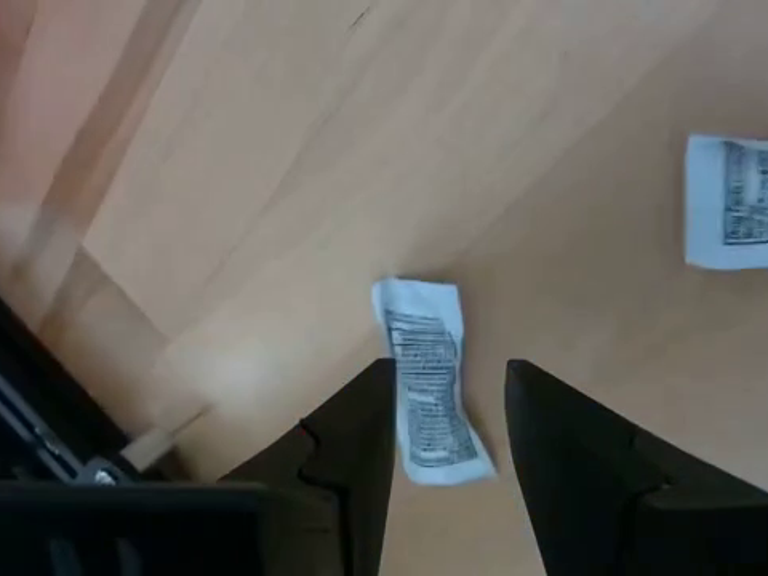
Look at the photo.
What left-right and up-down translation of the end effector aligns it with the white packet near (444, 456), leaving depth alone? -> Shift it 0.7 cm to the right and 4.6 cm down.
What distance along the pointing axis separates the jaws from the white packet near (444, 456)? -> About 3.5 cm, forward only.
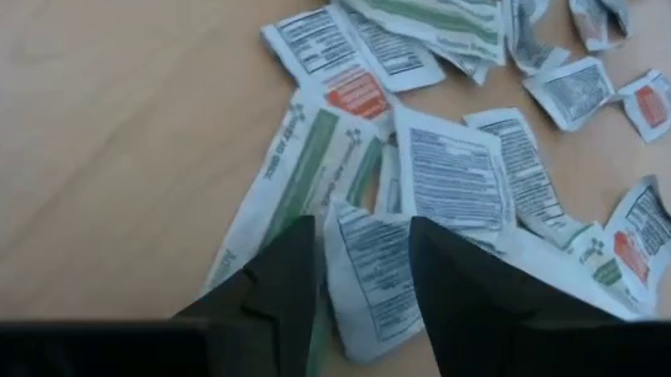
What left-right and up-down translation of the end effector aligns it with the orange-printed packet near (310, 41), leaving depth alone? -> Shift it 1.4 cm to the left and 4.9 cm up.
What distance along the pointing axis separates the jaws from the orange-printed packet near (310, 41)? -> About 5.0 cm, forward only.
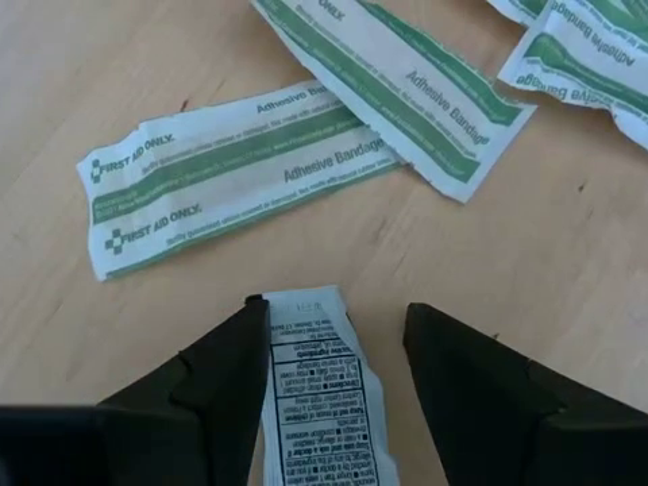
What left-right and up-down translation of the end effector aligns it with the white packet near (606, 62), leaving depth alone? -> Shift it 7.6 cm to the right and 6.2 cm up.
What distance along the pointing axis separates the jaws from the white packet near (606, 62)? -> About 2.9 cm, forward only.
